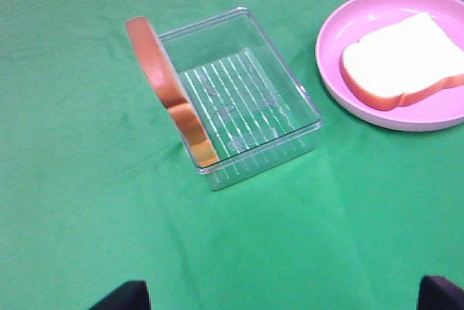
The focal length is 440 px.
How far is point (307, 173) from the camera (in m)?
0.451
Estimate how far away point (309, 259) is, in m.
0.404
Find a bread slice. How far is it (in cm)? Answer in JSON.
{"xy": [405, 61], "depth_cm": 49.0}
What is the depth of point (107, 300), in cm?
10.3
